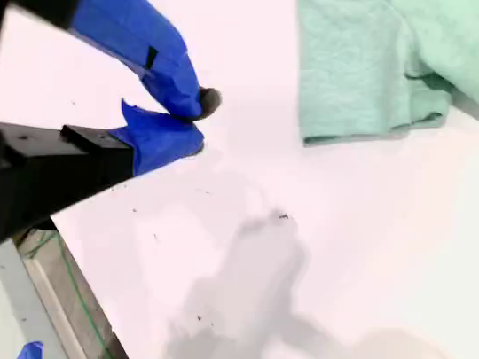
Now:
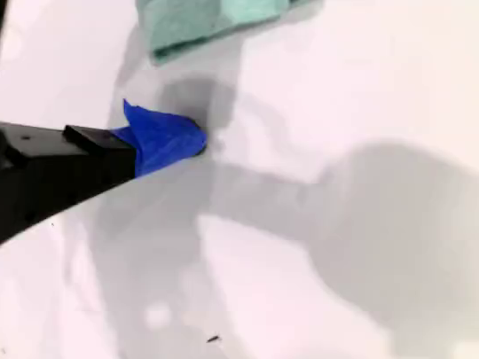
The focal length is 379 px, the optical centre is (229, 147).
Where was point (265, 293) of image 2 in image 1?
[320, 204]
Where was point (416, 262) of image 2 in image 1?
[415, 196]
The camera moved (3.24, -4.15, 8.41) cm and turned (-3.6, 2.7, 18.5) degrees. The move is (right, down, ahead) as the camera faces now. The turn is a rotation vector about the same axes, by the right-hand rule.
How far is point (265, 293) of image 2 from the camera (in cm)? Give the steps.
In image 1: (320, 204)
Lens distortion: too large to triangulate
Depth ~ 11.1 cm
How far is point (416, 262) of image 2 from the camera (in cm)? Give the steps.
In image 1: (415, 196)
Lens distortion: too large to triangulate
Depth ~ 8.8 cm
